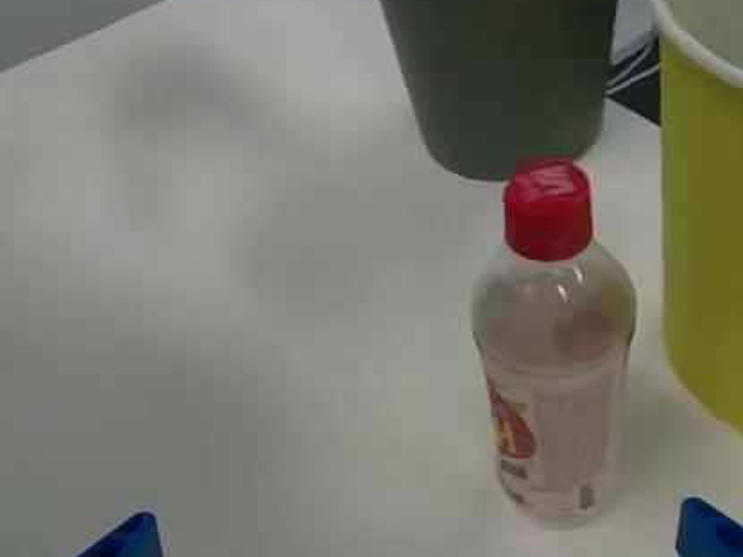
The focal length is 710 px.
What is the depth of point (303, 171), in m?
0.635
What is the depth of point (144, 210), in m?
0.634
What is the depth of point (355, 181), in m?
0.613
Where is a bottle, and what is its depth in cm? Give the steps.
Location: (554, 330)
Edges: (477, 341), (629, 341)
Size in pixels = 629 - 477 = 152 px
Actual size ~ 6.0 cm
Depth = focal length * actual size / size in pixels = 710 * 6.0 / 152 = 28.0 cm
